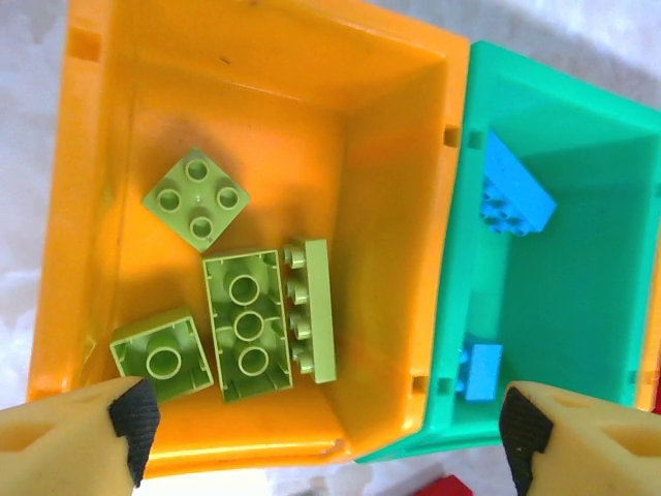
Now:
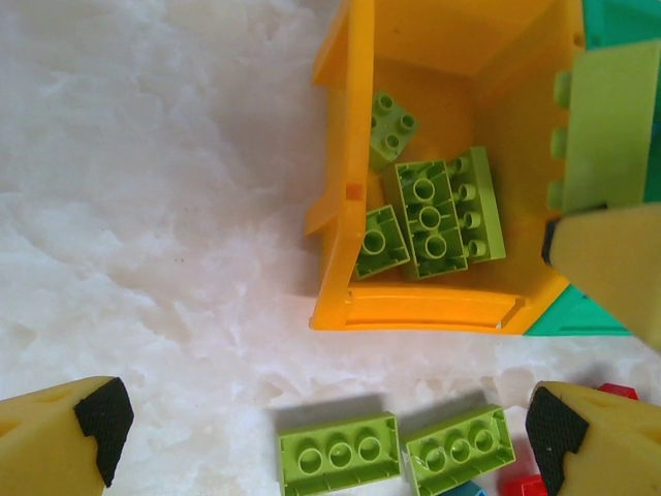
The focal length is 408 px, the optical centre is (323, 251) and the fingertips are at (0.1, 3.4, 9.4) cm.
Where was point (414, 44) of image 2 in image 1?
[256, 76]
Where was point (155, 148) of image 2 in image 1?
out of view
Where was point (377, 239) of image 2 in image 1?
[169, 358]
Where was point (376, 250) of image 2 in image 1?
[167, 373]
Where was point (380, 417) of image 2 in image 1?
out of view
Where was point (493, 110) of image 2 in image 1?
[358, 177]
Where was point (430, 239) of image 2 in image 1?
[246, 352]
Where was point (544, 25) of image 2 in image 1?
[418, 102]
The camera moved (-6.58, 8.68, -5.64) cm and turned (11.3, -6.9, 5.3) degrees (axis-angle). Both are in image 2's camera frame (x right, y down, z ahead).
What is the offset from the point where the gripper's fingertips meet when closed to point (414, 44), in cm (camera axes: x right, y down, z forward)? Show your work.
Match in image 1: (256, 76)
Lens distortion: small
Corrected for the turn = (256, 76) rotated by (-11.3, 6.9, -5.3) degrees = (297, 171)
Shift in y = 171 - 44 = 127 px
Pixels from centre = 171 - 251 = -80 px
Depth = (focal length * move down - pixels from centre * move ahead) / shift = (408 * 8.68 - (-80) * (-5.64)) / 127 = (3541.44 - 451.2) / 127 = 3090.24 / 127 = 24.3 cm
Right of the camera = (x - centre x) * depth / focal length = (414 - 323) * 24.3 / 408 = 5.4 cm
Down from the camera = (y - centre y) * depth / focal length = (44 - 251) * 24.3 / 408 = -12.3 cm
From the fingertips = (right, down, depth) - fingertips = (5.4, -12.3, 24.3) - (0.1, 3.4, 9.4) = (5.3, -15.7, 14.9) cm
Between the fingers? no
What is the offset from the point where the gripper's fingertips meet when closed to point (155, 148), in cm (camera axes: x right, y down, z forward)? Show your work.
Match in image 1: out of view, so can't triangulate
Depth by eye ≈ 21.5 cm
Right of the camera = (x - centre x) * depth / focal length = (155 - 323) * 21.5 / 408 = -8.9 cm
Down from the camera = (y - centre y) * depth / focal length = (148 - 251) * 21.5 / 408 = -5.4 cm
From the fingertips = (right, down, depth) - fingertips = (-8.9, -5.4, 21.5) - (0.1, 3.4, 9.4) = (-9.0, -8.8, 12.1) cm
Between the fingers? no
